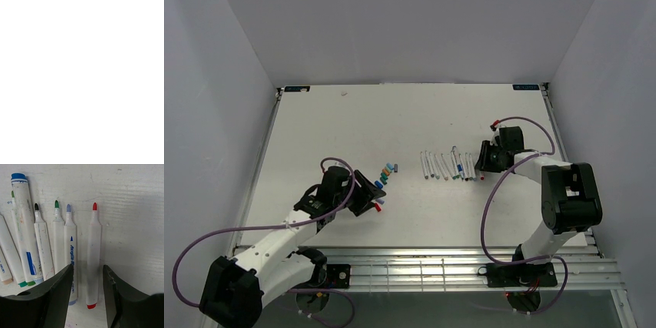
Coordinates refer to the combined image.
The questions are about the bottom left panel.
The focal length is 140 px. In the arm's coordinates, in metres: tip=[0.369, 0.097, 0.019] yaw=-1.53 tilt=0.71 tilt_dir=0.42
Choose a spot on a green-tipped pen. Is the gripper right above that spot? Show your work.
Green-tipped pen: at (58, 243)
Where the gripper would land: (87, 268)
Offset right in the picture ≈ -0.032 m
Offset up in the picture ≈ 0.024 m
Picture right, in the arm's axes = (cos(yaw), sin(yaw)) = (cos(-1.53), sin(-1.53)) = (0.041, -0.999)
Picture up, in the arm's axes = (-sin(yaw), cos(yaw)) = (0.999, 0.041)
Move = offset right · picture right + offset up · picture up = -0.032 · (0.041, -0.999) + 0.024 · (0.999, 0.041) = (0.023, 0.033) m
New position = tip + move = (0.369, 0.097) + (0.023, 0.033) = (0.392, 0.130) m
Length of the move = √(0.023² + 0.033²) = 0.040 m
Lined up (within 0.02 m)? 0.040 ≥ 0.02, so no
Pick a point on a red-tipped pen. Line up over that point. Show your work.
Red-tipped pen: at (93, 247)
Where the gripper would land: (87, 268)
Offset right in the picture ≈ 0.006 m
Offset up in the picture ≈ 0.023 m
Picture right, in the arm's axes = (cos(yaw), sin(yaw)) = (cos(-1.53), sin(-1.53)) = (0.041, -0.999)
Picture up, in the arm's axes = (-sin(yaw), cos(yaw)) = (0.999, 0.041)
Move = offset right · picture right + offset up · picture up = 0.006 · (0.041, -0.999) + 0.023 · (0.999, 0.041) = (0.023, -0.005) m
New position = tip + move = (0.369, 0.097) + (0.023, -0.005) = (0.392, 0.092) m
Length of the move = √(0.023² + (-0.005)²) = 0.024 m
Lined up before moving (within 0.02 m)? 0.024 ≥ 0.02, so no
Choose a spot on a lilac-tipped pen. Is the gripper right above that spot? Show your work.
Lilac-tipped pen: at (70, 254)
Where the gripper would land: (87, 268)
Offset right in the picture ≈ -0.019 m
Offset up in the picture ≈ 0.013 m
Picture right, in the arm's axes = (cos(yaw), sin(yaw)) = (cos(-1.53), sin(-1.53)) = (0.041, -0.999)
Picture up, in the arm's axes = (-sin(yaw), cos(yaw)) = (0.999, 0.041)
Move = offset right · picture right + offset up · picture up = -0.019 · (0.041, -0.999) + 0.013 · (0.999, 0.041) = (0.012, 0.020) m
New position = tip + move = (0.369, 0.097) + (0.012, 0.020) = (0.381, 0.117) m
Length of the move = √(0.012² + 0.020²) = 0.023 m
Lined up (within 0.02 m)? 0.023 ≥ 0.02, so no
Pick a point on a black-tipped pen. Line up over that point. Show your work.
Black-tipped pen: at (42, 249)
Where the gripper would land: (87, 268)
Offset right in the picture ≈ -0.052 m
Offset up in the picture ≈ 0.018 m
Picture right, in the arm's axes = (cos(yaw), sin(yaw)) = (cos(-1.53), sin(-1.53)) = (0.041, -0.999)
Picture up, in the arm's axes = (-sin(yaw), cos(yaw)) = (0.999, 0.041)
Move = offset right · picture right + offset up · picture up = -0.052 · (0.041, -0.999) + 0.018 · (0.999, 0.041) = (0.016, 0.053) m
New position = tip + move = (0.369, 0.097) + (0.016, 0.053) = (0.385, 0.150) m
Length of the move = √(0.016² + 0.053²) = 0.055 m
Lined up before moving (within 0.02 m)? 0.055 ≥ 0.02, so no
